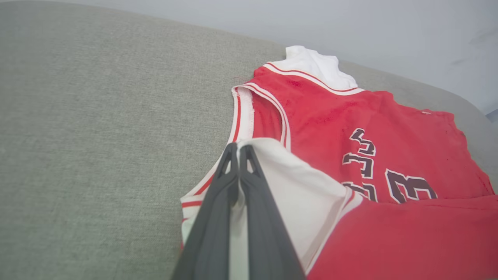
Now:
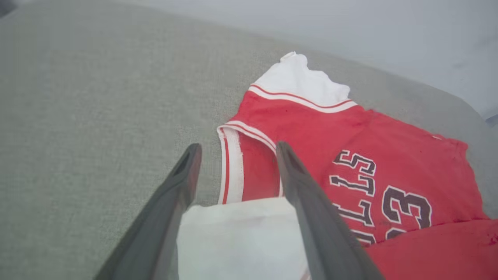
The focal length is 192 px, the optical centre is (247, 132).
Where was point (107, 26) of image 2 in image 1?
[62, 33]
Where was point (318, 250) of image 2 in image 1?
on the gripper
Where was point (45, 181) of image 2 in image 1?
out of view
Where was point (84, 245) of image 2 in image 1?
out of view
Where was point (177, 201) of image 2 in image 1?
on the gripper
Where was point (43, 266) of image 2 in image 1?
out of view
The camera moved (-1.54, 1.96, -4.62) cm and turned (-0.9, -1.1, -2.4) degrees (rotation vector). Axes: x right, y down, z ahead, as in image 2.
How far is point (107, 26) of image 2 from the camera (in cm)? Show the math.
Same point in image 1: (62, 33)
Lens distortion: too large to triangulate
Depth by eye ≈ 28.6 cm
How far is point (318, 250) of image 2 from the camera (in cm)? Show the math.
Same point in image 1: it moves with the camera, so can't triangulate
Depth by eye ≈ 5.8 cm
